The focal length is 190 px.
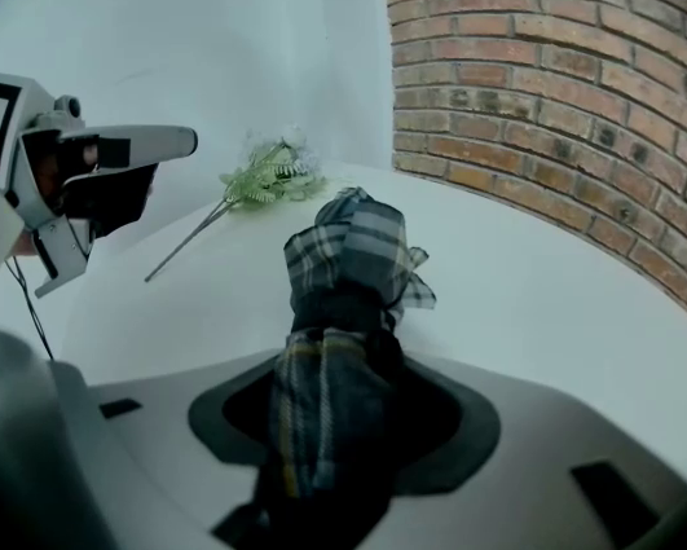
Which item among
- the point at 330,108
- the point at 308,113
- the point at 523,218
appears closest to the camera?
the point at 523,218

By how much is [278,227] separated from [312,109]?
364 mm

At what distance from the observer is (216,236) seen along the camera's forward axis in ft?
0.760

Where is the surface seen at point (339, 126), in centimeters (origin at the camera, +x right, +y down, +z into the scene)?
(-0.9, -33.9, 37.1)

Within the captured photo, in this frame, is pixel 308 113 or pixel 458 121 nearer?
pixel 458 121

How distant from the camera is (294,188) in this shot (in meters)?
0.256

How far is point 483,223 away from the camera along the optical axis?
0.664 ft

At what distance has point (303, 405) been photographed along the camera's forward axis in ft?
0.263

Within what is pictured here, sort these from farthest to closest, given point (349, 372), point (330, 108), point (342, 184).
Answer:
point (330, 108) > point (342, 184) > point (349, 372)

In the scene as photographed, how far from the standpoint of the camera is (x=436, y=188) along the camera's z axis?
27.6cm

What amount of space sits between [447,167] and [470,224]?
0.323 m

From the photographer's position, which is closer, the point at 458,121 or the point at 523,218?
the point at 523,218

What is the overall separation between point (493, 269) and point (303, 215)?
222 mm

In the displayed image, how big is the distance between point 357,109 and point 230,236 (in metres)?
0.421

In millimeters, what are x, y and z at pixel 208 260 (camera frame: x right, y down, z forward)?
(-156, -14, 198)

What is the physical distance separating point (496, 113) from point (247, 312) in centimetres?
54.8

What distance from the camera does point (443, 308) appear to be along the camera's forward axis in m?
0.134

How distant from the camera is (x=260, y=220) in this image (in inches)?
9.66

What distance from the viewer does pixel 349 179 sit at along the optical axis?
12.59 inches

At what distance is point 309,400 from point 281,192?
260 mm

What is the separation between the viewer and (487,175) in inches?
14.01

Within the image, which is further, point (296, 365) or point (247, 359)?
point (247, 359)

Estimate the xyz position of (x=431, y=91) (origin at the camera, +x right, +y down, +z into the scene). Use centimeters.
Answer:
(21.2, -42.9, 32.1)
